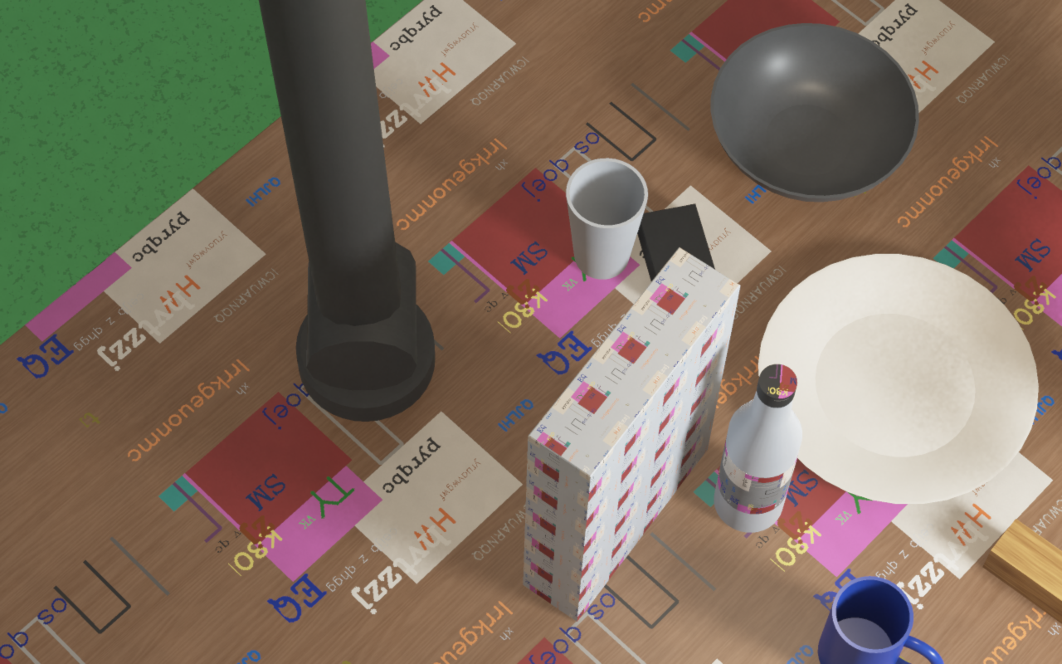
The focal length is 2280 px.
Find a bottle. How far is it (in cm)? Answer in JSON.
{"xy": [760, 454], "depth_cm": 182.7}
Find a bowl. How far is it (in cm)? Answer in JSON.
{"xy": [814, 112], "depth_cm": 215.3}
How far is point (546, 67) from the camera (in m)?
2.18
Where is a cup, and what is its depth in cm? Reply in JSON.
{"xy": [605, 204], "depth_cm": 205.3}
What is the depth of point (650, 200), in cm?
211.0
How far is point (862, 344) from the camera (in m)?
2.04
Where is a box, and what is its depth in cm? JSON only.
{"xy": [625, 433], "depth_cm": 167.4}
